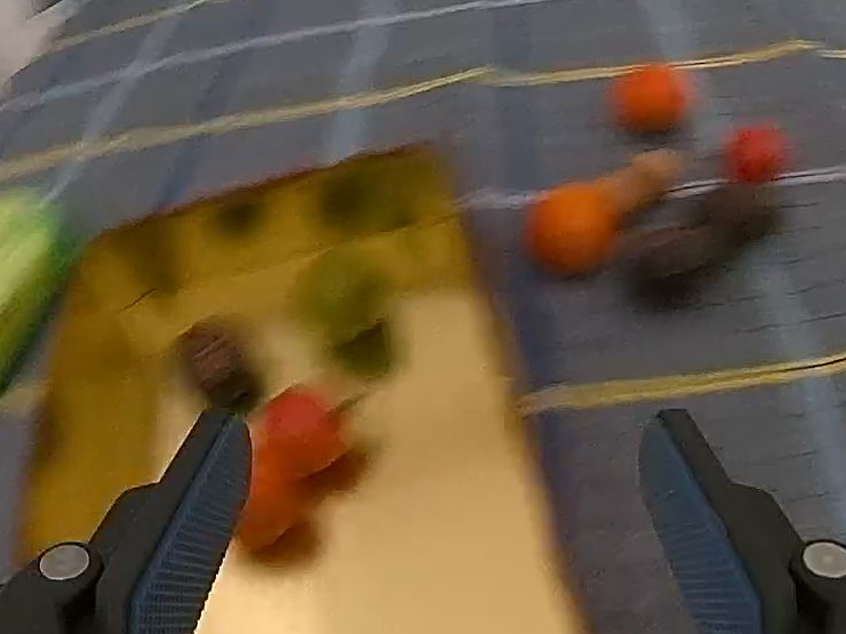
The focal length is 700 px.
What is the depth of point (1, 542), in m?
0.237
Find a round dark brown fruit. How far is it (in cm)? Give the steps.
Pixel: (217, 367)
Edges: (196, 323), (240, 410)
Apparent size = sqrt((240 - 196)**2 + (410 - 323)**2) = 97 px
True size ~ 4.1 cm
Depth = focal length * true size / apparent size = 700 * 4.1 / 97 = 29.6 cm
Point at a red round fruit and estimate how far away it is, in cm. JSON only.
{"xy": [757, 150], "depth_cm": 30.3}
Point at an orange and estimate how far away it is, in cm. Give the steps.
Pixel: (573, 227)
Edges: (526, 228), (617, 228)
Apparent size = 617 - 526 = 91 px
True size ~ 3.9 cm
Depth = focal length * true size / apparent size = 700 * 3.9 / 91 = 30.0 cm
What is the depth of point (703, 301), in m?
0.278
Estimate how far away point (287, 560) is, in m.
0.230
